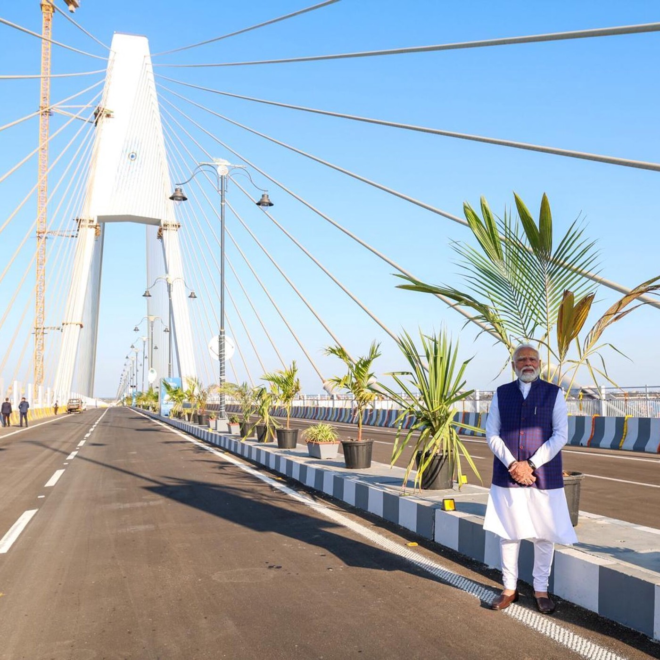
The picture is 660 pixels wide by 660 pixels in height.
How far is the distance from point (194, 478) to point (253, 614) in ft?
27.3

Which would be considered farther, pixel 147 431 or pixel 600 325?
pixel 147 431

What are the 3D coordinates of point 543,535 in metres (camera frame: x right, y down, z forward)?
(1.46, 1.40, 4.67)

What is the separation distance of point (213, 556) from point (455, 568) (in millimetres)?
2315

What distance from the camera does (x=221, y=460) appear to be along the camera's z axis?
16.3m

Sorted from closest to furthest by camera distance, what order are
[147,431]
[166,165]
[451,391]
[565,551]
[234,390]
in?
[565,551]
[451,391]
[234,390]
[147,431]
[166,165]

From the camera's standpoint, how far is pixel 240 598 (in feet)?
16.8

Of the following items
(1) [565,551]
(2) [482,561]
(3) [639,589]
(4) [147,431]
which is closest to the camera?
(3) [639,589]

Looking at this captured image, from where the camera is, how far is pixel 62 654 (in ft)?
13.5

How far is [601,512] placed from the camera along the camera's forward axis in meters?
8.04

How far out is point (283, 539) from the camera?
7.19 meters

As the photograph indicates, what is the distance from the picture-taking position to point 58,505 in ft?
33.4

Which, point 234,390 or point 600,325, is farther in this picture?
point 234,390

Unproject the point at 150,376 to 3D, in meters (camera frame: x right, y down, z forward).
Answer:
(-17.19, 4.48, 65.25)

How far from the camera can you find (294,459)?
12953 mm

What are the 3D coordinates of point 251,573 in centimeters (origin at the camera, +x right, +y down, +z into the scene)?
(-67, 210, 589)

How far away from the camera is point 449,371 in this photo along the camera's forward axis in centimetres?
841

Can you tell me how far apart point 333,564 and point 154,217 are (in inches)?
1518

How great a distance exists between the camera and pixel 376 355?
11.9m

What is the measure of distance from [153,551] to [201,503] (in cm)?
296

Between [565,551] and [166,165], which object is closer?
[565,551]

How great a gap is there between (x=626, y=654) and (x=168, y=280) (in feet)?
122

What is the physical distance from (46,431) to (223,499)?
27566 mm
